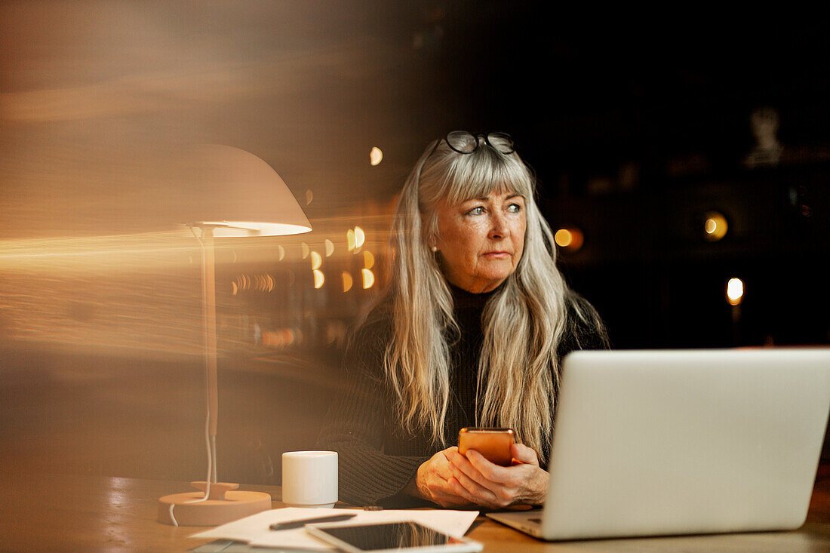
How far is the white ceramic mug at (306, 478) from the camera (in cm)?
115.6
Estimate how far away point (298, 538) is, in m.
0.949
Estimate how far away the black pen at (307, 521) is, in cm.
94.1
